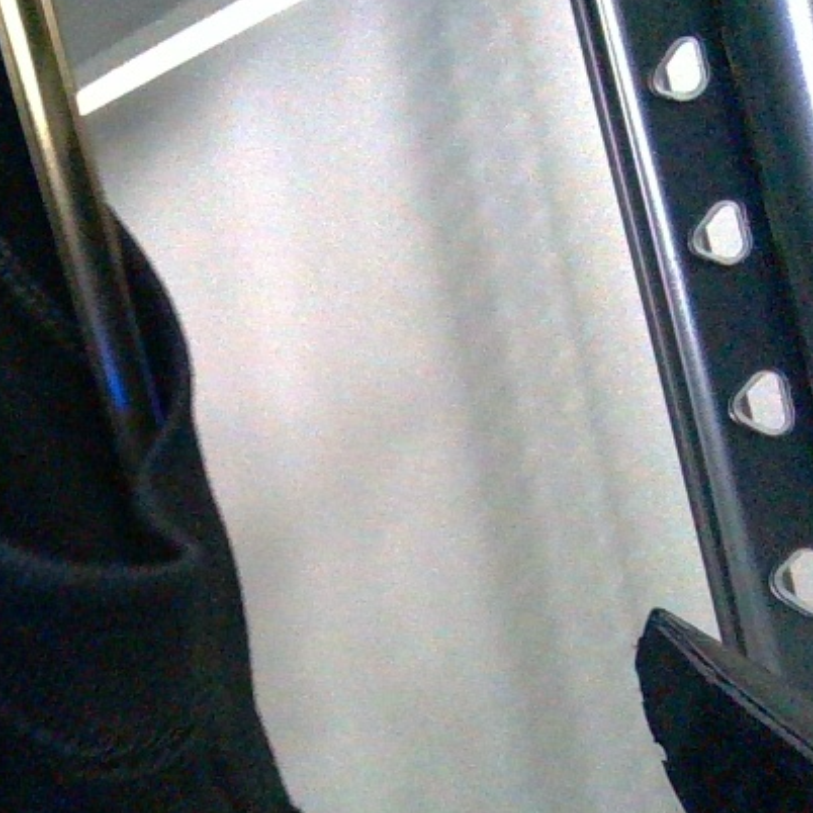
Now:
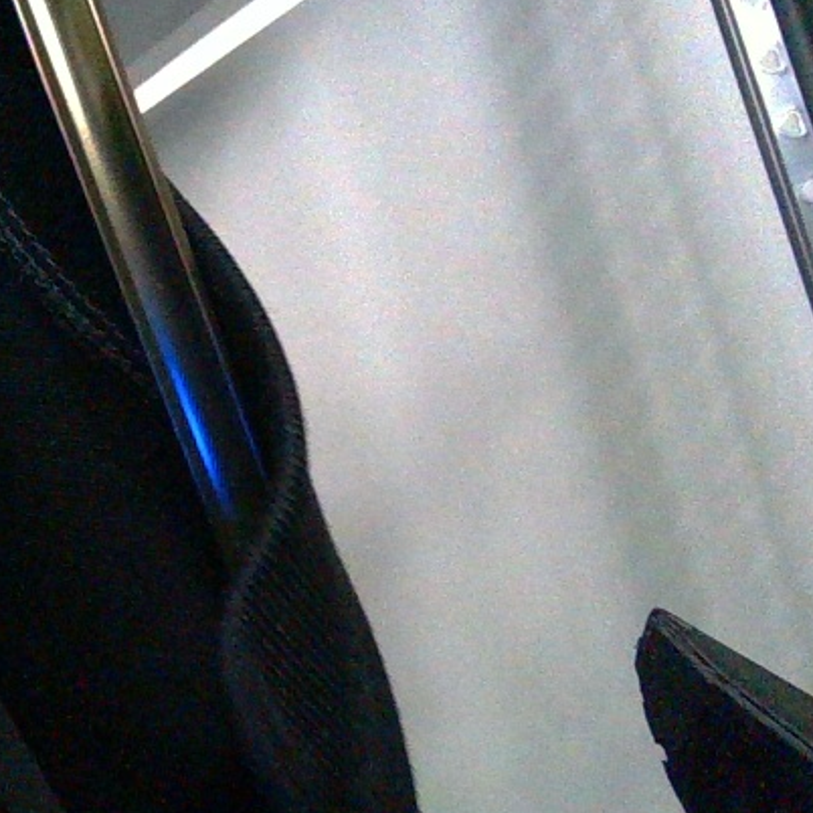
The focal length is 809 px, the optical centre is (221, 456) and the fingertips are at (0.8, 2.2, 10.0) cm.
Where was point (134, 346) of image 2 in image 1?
[70, 321]
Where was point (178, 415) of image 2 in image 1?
[98, 368]
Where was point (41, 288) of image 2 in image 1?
out of view
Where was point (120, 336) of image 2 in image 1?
[58, 314]
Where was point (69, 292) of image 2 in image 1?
[19, 277]
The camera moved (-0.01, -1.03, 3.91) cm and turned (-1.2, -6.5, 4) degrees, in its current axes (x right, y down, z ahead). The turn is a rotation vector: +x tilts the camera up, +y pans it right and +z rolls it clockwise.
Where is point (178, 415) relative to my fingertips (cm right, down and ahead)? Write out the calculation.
Same point in image 1: (98, 368)
Lens distortion: small
Without the rotation = (98, 368) rotated by (1.2, 6.5, -4) degrees = (184, 357)
Parallax in y = 357 - 415 = -58 px
Pixels from centre = 357 - 456 = -99 px
Depth = (focal length * move down - pixels from centre * move ahead) / parallax = (809 * (-1.03) - (-99) * 3.91) / (-58) = (-833.27 - (-387.09)) / (-58) = -446.18 / (-58) = 7.7 cm
Right of the camera = (x - centre x) * depth / focal length = (178 - 221) * 7.7 / 809 = -0.4 cm
Down from the camera = (y - centre y) * depth / focal length = (415 - 456) * 7.7 / 809 = -0.4 cm
Offset = (right, down, depth) - fingertips = (-0.4, -0.4, 7.7) - (0.8, 2.2, 10.0) = (-1.2, -2.6, -2.3) cm
If I closed now, would that point be between the fingertips? no
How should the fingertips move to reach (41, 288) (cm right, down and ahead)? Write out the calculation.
Same point in image 1: out of view, so can't triangulate
Depth by eye ≈ 10.0 cm
Right of the camera = (x - centre x) * depth / focal length = (41 - 221) * 10.0 / 809 = -2.2 cm
Down from the camera = (y - centre y) * depth / focal length = (288 - 456) * 10.0 / 809 = -2.1 cm
Offset = (right, down, depth) - fingertips = (-2.2, -2.1, 10.0) - (0.8, 2.2, 10.0) = (-3.0, -4.3, 0.0) cm
If I closed now, would that point be between the fingertips? no
